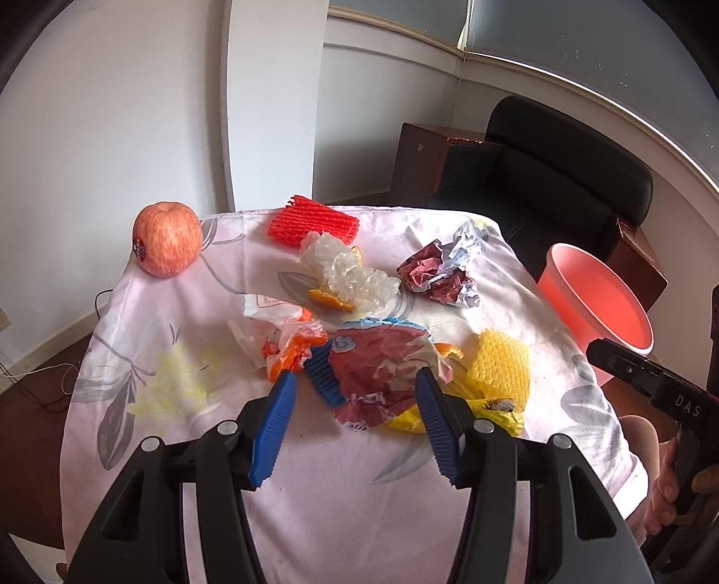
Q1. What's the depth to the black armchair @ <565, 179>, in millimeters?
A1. 791 millimeters

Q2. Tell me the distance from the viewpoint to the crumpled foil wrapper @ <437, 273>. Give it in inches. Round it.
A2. 11 inches

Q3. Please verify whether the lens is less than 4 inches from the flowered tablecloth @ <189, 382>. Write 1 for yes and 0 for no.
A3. 0

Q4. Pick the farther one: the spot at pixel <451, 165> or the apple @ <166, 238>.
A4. the spot at pixel <451, 165>

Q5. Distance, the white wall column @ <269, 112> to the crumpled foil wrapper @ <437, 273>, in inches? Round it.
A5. 27 inches

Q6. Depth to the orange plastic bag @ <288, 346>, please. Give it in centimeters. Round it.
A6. 17 centimeters

